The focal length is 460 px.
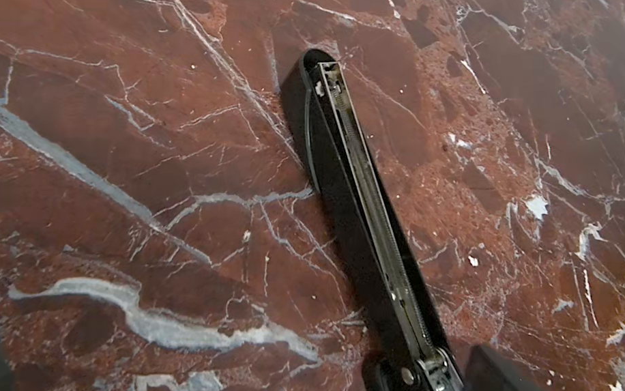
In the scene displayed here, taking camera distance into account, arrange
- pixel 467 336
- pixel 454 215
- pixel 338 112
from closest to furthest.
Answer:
pixel 338 112 → pixel 467 336 → pixel 454 215

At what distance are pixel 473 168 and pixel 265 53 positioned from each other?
0.150m

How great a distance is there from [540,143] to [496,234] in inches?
3.81

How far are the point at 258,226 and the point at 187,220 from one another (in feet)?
0.114

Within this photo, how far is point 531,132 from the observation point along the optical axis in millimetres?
359

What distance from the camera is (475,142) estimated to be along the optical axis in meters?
0.322

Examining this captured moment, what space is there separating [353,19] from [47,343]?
0.797 feet

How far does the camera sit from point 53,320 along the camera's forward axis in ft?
0.532

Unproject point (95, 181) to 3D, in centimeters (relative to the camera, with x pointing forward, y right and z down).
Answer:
(18.2, -9.1, -0.5)

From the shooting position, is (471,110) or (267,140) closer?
(267,140)

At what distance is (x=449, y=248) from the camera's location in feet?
0.915

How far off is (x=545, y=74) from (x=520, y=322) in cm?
20.4

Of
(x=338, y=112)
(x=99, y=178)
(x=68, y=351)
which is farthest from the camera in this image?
(x=338, y=112)

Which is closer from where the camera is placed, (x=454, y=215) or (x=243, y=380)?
(x=243, y=380)

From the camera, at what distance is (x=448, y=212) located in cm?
28.8

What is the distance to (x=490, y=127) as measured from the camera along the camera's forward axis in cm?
33.6

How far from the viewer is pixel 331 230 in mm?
241

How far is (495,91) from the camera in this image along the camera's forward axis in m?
0.353

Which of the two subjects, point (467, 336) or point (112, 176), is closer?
point (112, 176)

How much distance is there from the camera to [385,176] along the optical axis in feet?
0.892

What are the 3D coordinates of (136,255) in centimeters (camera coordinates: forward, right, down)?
(18.4, -7.2, 2.2)

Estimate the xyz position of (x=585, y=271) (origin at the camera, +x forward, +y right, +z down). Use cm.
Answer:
(33.5, 16.8, 4.0)

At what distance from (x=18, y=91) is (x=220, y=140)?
92mm
